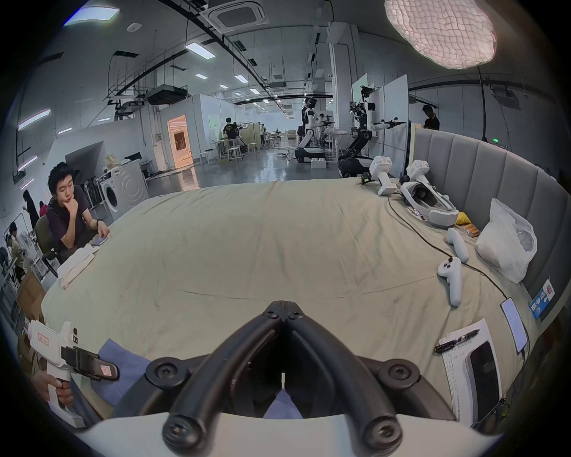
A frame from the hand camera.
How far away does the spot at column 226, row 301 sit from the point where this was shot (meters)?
about 0.298 meters
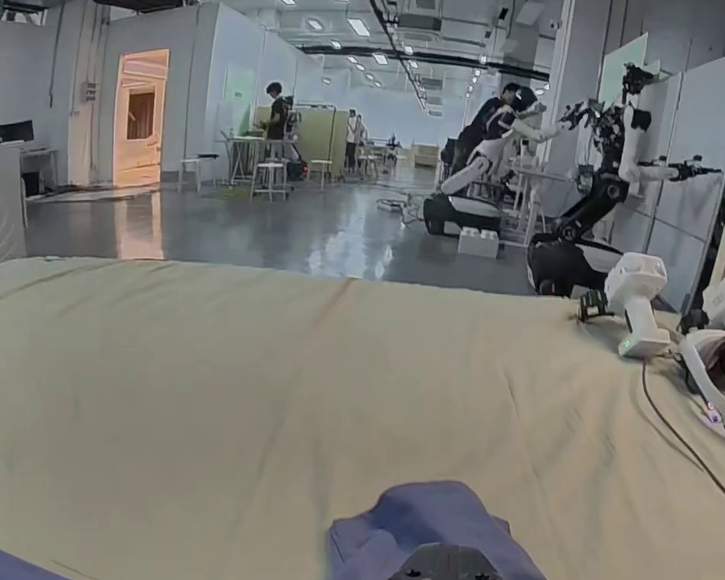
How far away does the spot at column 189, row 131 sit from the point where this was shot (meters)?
about 6.419 meters
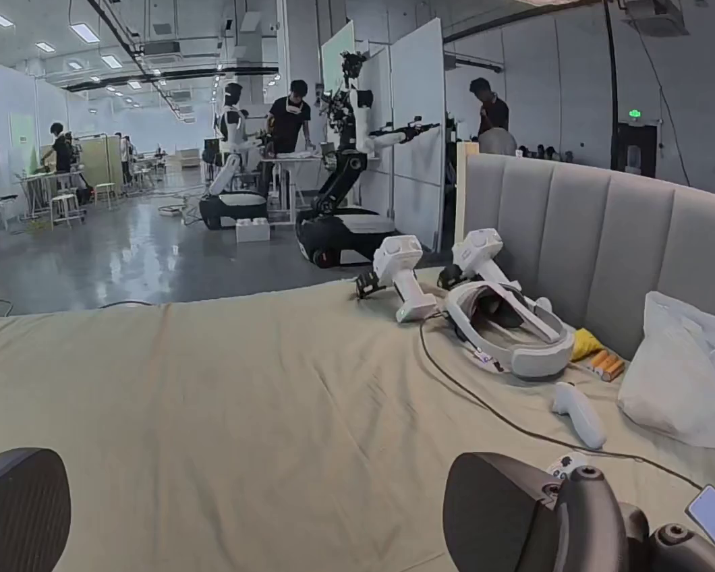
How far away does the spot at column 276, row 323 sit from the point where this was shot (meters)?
about 0.827 meters
